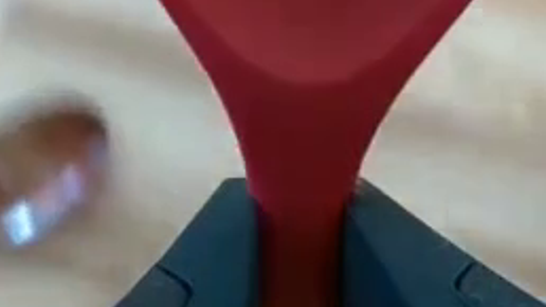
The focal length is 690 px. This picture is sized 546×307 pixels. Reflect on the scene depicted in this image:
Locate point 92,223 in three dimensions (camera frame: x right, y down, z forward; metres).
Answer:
(-0.067, 0.026, 0.256)

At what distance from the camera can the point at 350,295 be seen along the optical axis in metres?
0.094

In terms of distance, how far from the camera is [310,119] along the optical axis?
91 mm

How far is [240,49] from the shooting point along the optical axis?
0.288ft

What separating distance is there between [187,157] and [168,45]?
0.046 metres

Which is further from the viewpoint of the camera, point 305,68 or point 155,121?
point 155,121

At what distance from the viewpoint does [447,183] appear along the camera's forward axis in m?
0.266

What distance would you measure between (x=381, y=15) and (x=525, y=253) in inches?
7.80

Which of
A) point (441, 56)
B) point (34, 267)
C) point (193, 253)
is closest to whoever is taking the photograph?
point (193, 253)

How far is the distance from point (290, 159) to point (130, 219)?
17.5 centimetres

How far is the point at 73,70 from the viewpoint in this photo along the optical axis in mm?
266

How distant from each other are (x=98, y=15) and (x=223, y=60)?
197 mm

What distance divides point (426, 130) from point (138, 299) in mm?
214

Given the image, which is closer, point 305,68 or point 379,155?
point 305,68

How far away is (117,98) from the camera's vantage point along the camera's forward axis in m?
0.265

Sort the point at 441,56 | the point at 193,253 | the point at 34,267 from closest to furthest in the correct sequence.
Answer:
the point at 193,253 < the point at 34,267 < the point at 441,56

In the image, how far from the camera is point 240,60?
0.290 ft

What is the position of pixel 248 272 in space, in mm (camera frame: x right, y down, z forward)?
(-3, 13, 76)

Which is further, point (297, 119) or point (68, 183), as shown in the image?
point (68, 183)

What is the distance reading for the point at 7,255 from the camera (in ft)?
0.826

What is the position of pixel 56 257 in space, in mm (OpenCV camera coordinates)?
(-80, 38, 253)

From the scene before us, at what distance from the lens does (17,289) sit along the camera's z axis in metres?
0.250

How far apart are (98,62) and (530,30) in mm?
173
